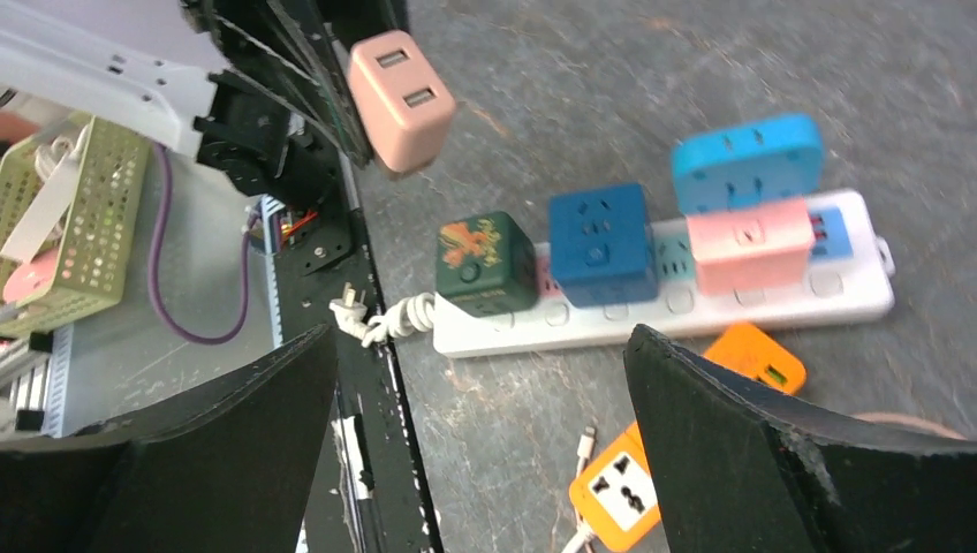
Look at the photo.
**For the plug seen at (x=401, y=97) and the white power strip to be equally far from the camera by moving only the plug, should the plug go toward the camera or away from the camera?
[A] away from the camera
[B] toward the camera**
[A] away from the camera

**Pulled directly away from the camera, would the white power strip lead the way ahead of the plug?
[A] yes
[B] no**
[A] yes

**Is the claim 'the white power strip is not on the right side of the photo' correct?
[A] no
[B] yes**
[A] no

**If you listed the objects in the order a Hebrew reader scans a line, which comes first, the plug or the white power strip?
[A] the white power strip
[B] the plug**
[A] the white power strip

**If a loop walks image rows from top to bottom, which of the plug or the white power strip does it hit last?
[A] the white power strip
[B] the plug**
[A] the white power strip

